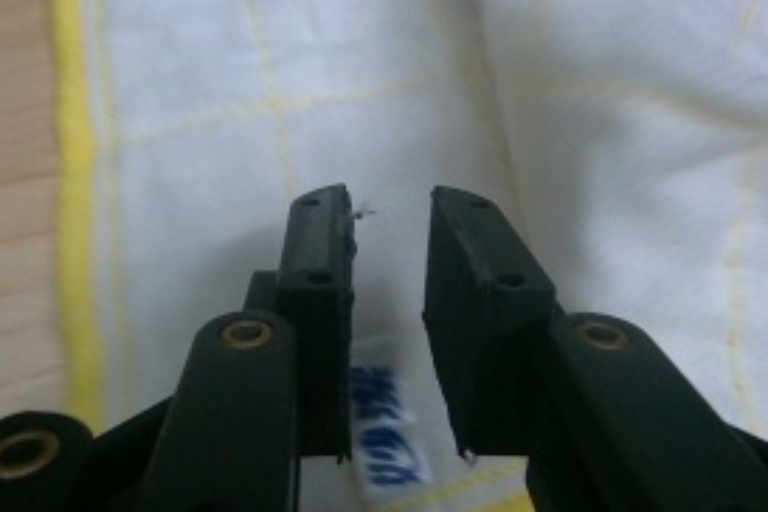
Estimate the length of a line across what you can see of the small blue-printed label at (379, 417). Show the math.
Real span ≈ 2.2 cm
Opposite edges: (363, 366), (400, 484)
Span in pixels = sqrt((400 - 363)^2 + (484 - 366)^2) = 124 px
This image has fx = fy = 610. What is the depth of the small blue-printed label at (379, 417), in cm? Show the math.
Distance from the camera = focal length * real span / span in pixels = 610 * 2.2 / 124 = 10.8 cm
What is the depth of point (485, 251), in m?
0.08
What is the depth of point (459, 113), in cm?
14.4
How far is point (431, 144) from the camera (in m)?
0.14
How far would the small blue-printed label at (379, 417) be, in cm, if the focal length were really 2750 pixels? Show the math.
Distance from the camera = focal length * real span / span in pixels = 2750 * 2.2 / 124 = 48.8 cm
